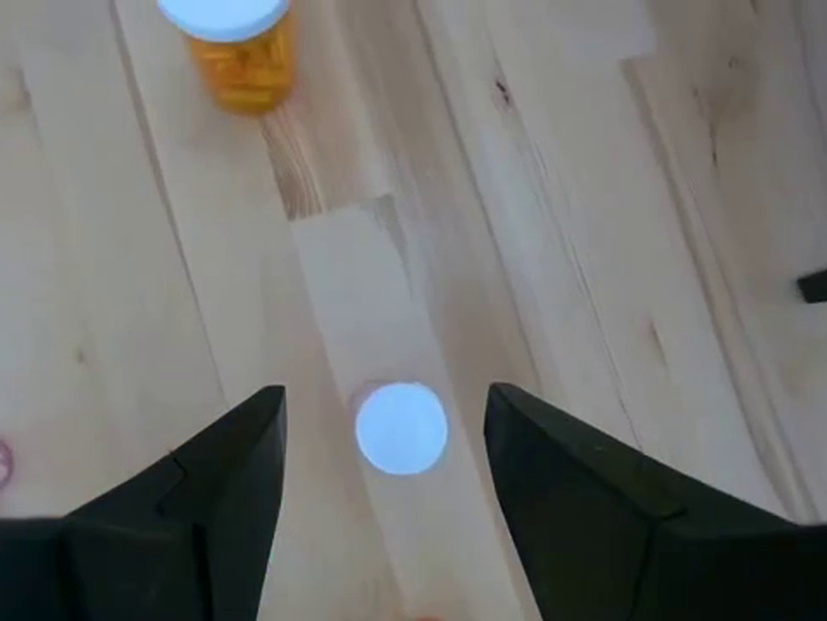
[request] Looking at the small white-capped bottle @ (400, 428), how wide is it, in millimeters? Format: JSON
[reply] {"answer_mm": 27}
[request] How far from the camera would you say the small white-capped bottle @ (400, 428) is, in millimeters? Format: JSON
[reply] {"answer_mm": 159}
